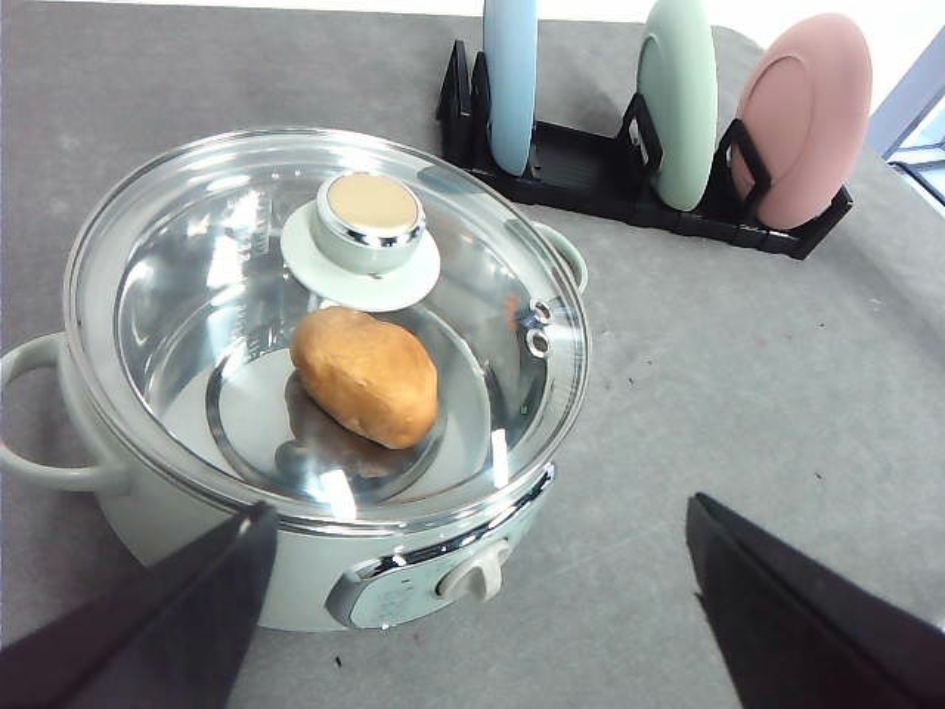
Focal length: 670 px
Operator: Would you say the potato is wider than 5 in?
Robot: No
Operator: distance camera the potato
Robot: 13.6 in
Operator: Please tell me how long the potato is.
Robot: 3.3 in
